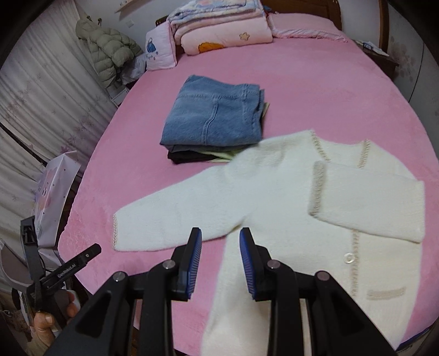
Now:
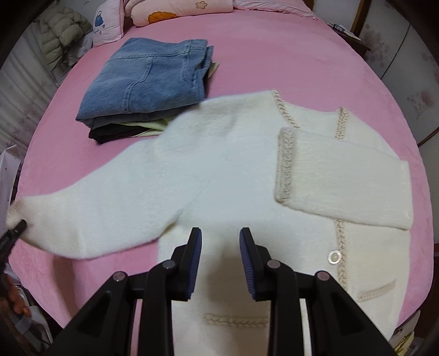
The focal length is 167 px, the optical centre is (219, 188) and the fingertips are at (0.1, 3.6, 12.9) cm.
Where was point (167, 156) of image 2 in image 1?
[235, 179]
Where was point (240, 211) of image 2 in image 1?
[284, 219]
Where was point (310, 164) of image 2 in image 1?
[335, 188]
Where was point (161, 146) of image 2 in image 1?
[230, 171]
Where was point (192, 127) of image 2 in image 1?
[253, 159]
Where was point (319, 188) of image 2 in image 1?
[341, 206]
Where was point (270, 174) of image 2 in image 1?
[305, 195]
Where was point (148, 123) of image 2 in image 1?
[219, 153]
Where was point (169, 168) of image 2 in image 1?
[236, 188]
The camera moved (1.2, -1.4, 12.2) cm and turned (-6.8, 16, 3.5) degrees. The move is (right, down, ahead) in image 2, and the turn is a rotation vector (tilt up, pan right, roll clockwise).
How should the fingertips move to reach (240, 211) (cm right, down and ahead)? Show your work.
Match in image 1: (284, 219)
Lens distortion: too large to triangulate
Depth by eye: about 23.4 cm
Right of the camera = (x - centre x) * depth / focal length = (240 - 219) * 23.4 / 167 = 2.9 cm
Down from the camera = (y - centre y) * depth / focal length = (211 - 188) * 23.4 / 167 = 3.2 cm
From the fingertips = (right, down, depth) - fingertips = (2.9, 3.2, 23.4) - (0.1, 3.6, 12.9) = (2.8, -0.4, 10.5) cm
Between the fingers? no
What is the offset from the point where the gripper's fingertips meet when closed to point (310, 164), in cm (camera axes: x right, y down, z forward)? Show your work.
Match in image 1: (335, 188)
Lens distortion: too large to triangulate
Depth by eye: about 25.6 cm
Right of the camera: about 15.6 cm
Down from the camera: about -4.2 cm
From the fingertips = (right, down, depth) - fingertips = (15.6, -4.2, 25.6) - (0.1, 3.6, 12.9) = (15.5, -7.8, 12.7) cm
Between the fingers? no
